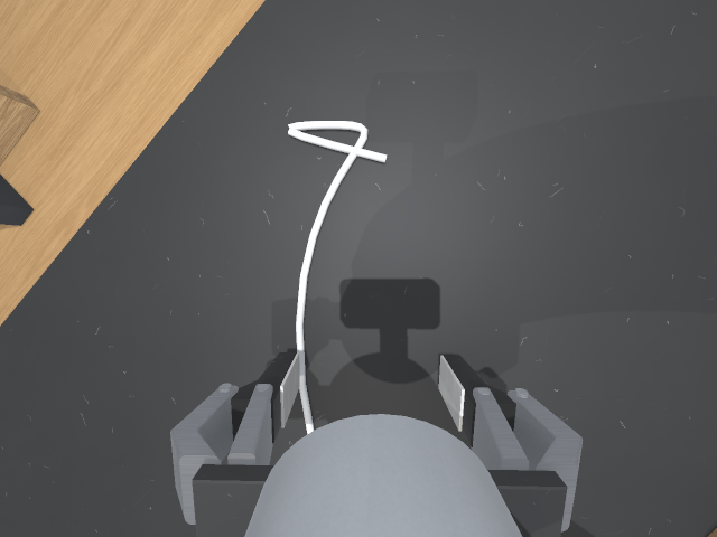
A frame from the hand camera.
pixel 230,166 separation from fingertips = 140 mm
pixel 205,116 sideways distance from gripper = 95 mm to the left
gripper lateral delta to pixel 240,301 = 76 mm to the left
fingertip advance needed to reach pixel 205,116 = 32 mm
range to pixel 240,301 = 167 mm
